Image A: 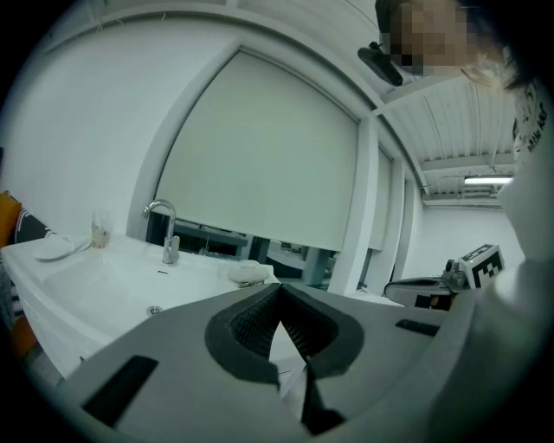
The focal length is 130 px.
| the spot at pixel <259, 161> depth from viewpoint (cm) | 82.7 |
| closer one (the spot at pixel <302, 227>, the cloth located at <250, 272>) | cloth located at <250, 272> |
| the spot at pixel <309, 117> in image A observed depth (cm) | 96.6 |
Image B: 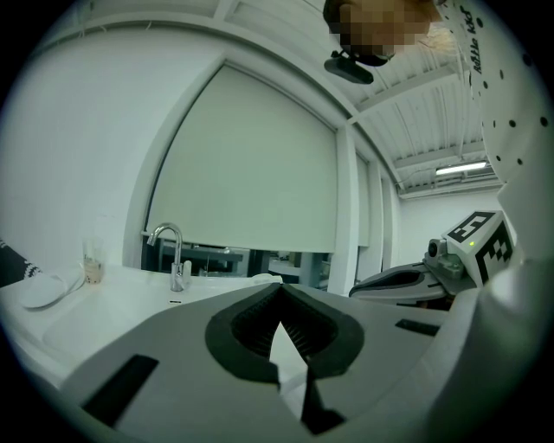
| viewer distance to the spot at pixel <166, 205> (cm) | 58.8 |
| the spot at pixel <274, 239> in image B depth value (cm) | 93.6 |
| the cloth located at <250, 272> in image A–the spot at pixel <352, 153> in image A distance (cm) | 148.2 |
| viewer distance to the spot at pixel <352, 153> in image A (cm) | 121.2 |
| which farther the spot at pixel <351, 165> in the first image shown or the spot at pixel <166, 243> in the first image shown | spot at pixel <351, 165> in the first image shown |
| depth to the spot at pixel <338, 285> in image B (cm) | 114.8 |
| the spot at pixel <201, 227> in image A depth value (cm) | 125.4 |
